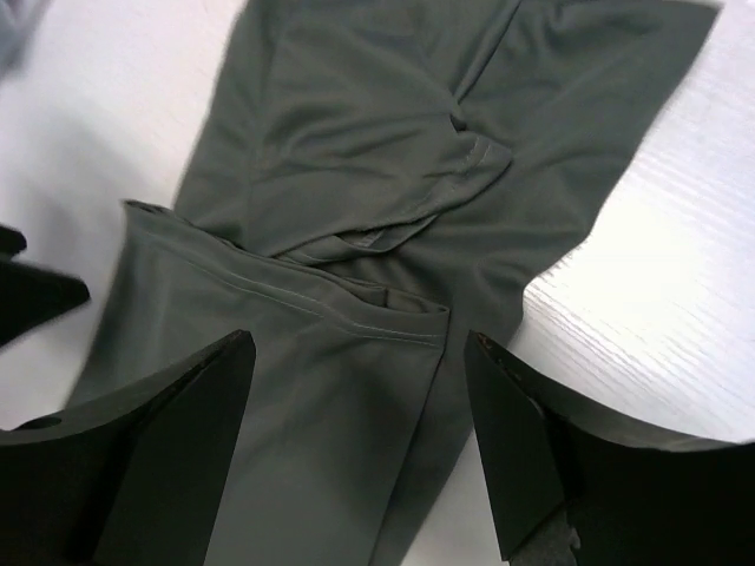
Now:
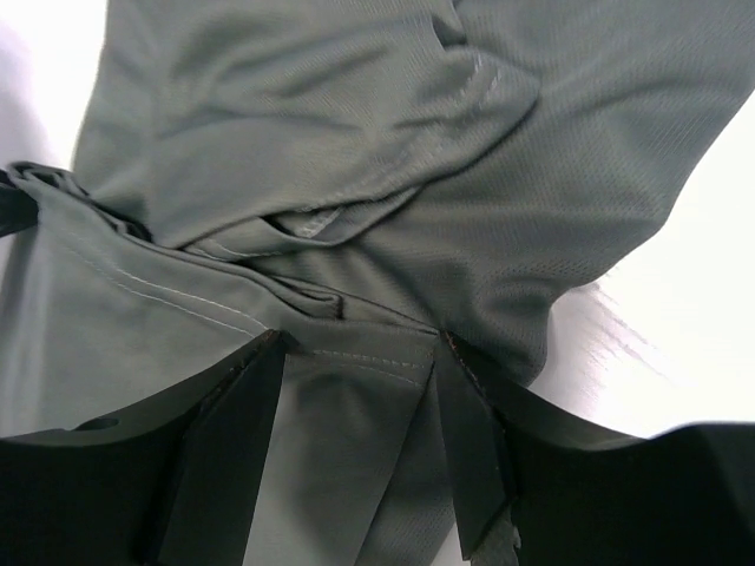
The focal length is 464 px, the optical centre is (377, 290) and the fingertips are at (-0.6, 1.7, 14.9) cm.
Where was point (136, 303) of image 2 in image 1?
[239, 296]
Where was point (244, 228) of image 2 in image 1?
[323, 242]
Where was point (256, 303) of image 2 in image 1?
[328, 294]
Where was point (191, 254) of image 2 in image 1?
[282, 260]
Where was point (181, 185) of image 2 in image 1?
[271, 215]
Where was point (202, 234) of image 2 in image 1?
[291, 247]
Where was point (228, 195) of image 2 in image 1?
[308, 221]
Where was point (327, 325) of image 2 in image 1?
[378, 309]
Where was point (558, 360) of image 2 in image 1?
[528, 325]
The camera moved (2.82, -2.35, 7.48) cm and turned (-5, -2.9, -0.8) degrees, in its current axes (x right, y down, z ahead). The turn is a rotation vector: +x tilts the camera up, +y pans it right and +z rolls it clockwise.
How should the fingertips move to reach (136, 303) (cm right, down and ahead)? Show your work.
Match in image 1: (239, 296)
Lens distortion: small
Without the rotation = (239, 296) rotated by (5, 2.9, 0.8) degrees = (264, 254)
Disparity in x = 264 − 136 = 128 px
Pixels from centre = 264 − 377 = -113 px
Depth = (focal length × move right − pixels from centre × move ahead) ÷ disparity = (464 × 2.82 − (-113) × 7.48) ÷ 128 = (1308.48 − (-845.24)) ÷ 128 = 2153.72 ÷ 128 = 16.8 cm
Right of the camera = (x − centre x) × depth ÷ focal length = (136 − 377) × 16.8 ÷ 464 = -8.7 cm
Down from the camera = (y − centre y) × depth ÷ focal length = (303 − 290) × 16.8 ÷ 464 = 0.5 cm
Offset = (right, down, depth) − fingertips = (-8.7, 0.5, 16.8) − (-0.6, 1.7, 14.9) = (-8.1, -1.2, 1.9) cm
Is that point where the fingertips would close? no
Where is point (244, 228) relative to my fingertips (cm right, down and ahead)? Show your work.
Match in image 1: (323, 242)
Lens distortion: small
Without the rotation = (323, 242) rotated by (5, 2.9, 0.8) degrees = (347, 200)
Disparity in x = 347 − 244 = 103 px
Pixels from centre = 347 − 377 = -30 px
Depth = (focal length × move right − pixels from centre × move ahead) ÷ disparity = (464 × 2.82 − (-30) × 7.48) ÷ 103 = (1308.48 − (-224.4)) ÷ 103 = 1532.88 ÷ 103 = 14.9 cm
Right of the camera = (x − centre x) × depth ÷ focal length = (244 − 377) × 14.9 ÷ 464 = -4.3 cm
Down from the camera = (y − centre y) × depth ÷ focal length = (228 − 290) × 14.9 ÷ 464 = -2.0 cm
Offset = (right, down, depth) − fingertips = (-4.3, -2.0, 14.9) − (-0.6, 1.7, 14.9) = (-3.7, -3.7, 0.0) cm
Is that point where the fingertips would close? no
